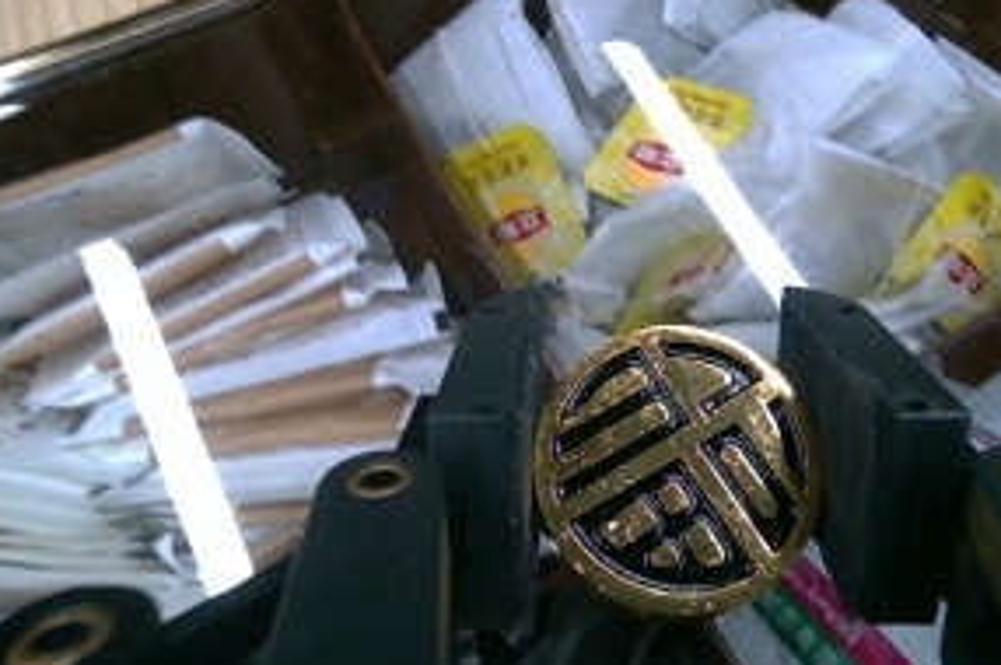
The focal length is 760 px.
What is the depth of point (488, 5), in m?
0.167
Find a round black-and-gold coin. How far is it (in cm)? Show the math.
Location: (677, 449)
Opposite edges: (612, 343), (741, 600)
Size in pixels = sqrt((741 - 612)^2 + (600 - 343)^2) = 288 px
Physical size: about 3.1 cm
Distance from the camera = focal length * physical size / size in pixels = 760 * 3.1 / 288 = 8.2 cm
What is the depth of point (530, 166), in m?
0.160
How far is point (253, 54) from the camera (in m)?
0.159
